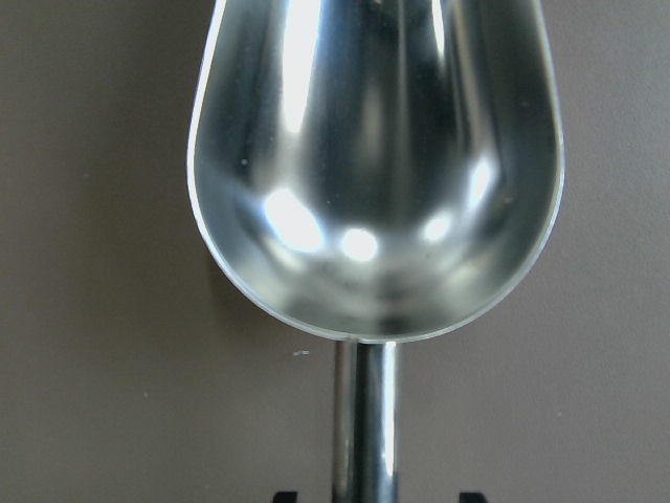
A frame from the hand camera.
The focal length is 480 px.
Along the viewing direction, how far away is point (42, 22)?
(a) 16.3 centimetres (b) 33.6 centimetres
(a)
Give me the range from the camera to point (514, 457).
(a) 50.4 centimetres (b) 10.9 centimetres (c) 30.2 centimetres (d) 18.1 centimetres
(d)
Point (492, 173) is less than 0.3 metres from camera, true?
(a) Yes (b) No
(a)
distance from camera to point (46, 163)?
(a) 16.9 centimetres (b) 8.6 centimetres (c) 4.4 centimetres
(a)
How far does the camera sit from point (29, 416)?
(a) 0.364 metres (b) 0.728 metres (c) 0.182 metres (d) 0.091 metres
(c)
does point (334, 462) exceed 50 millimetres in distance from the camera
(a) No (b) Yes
(b)
